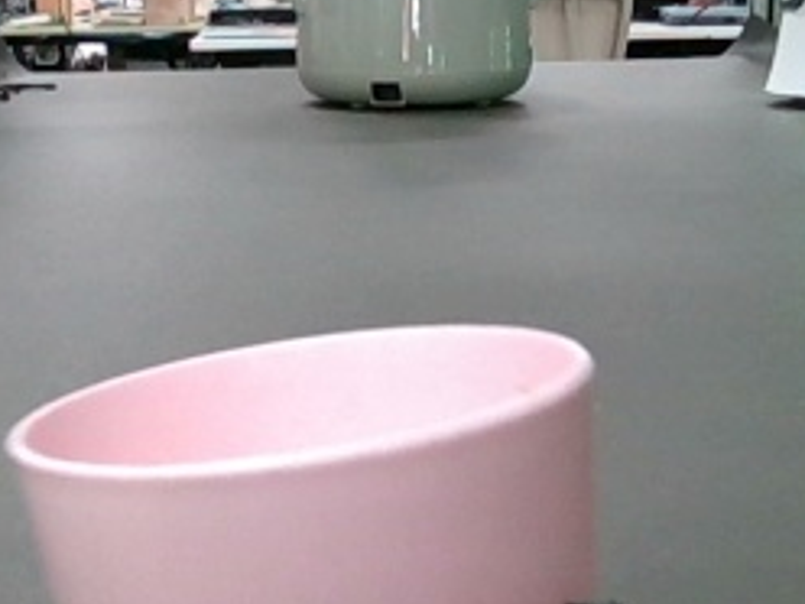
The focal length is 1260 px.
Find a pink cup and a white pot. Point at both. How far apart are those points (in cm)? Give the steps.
Pink cup: pixel (319, 547), depth ≈ 13.9 cm
White pot: pixel (413, 21), depth ≈ 122.4 cm
Offset across the image ≈ 25.8 cm
Depth offset = 122.4 - 13.9 = 108.5 cm
Straight-line distance = √(offset across the image² + depth offset²) = √(25.8² + 108.5²) = 111.5 cm
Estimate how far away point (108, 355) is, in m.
0.467
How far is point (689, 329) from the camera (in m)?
0.482
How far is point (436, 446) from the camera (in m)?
0.141
